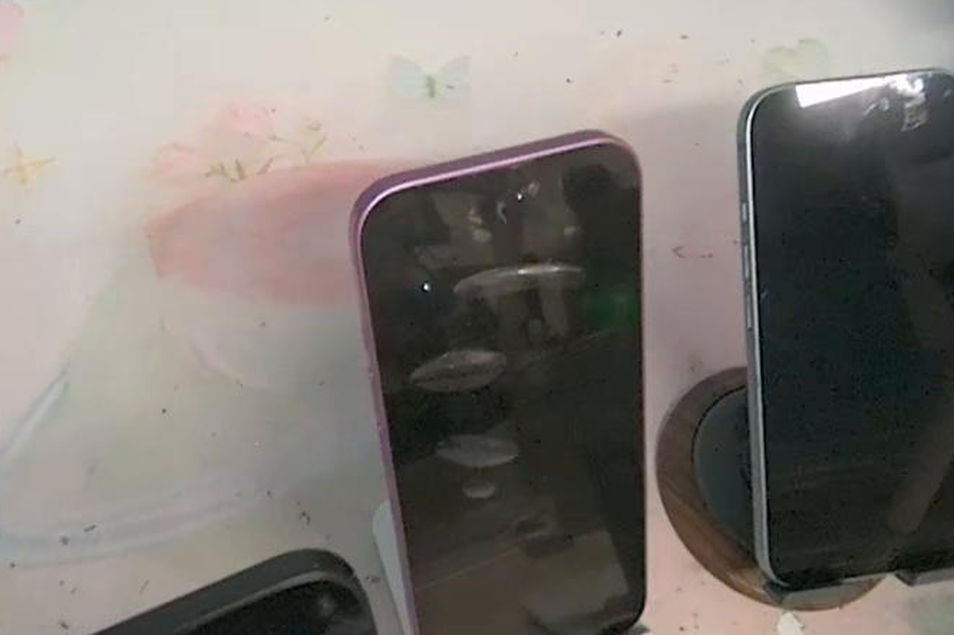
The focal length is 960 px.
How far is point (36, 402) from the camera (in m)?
0.370
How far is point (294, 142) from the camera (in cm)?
44.8
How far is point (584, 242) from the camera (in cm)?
23.1
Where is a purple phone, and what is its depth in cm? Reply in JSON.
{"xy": [489, 242], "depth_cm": 22.3}
